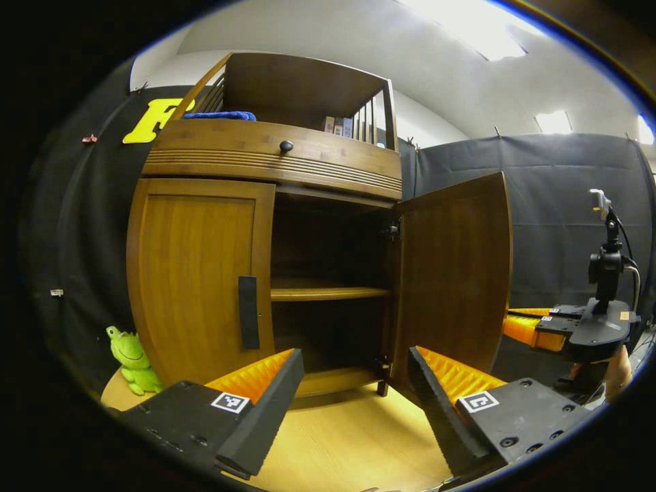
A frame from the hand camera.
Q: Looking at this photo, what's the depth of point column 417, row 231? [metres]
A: About 0.416 metres.
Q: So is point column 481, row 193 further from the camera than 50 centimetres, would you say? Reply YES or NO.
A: NO.
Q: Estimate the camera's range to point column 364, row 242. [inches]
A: About 24.4 inches.
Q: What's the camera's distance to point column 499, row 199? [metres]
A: About 0.241 metres.
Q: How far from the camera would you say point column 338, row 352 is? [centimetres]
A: About 67.5 centimetres.
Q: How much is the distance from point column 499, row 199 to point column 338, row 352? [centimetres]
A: About 69.5 centimetres.
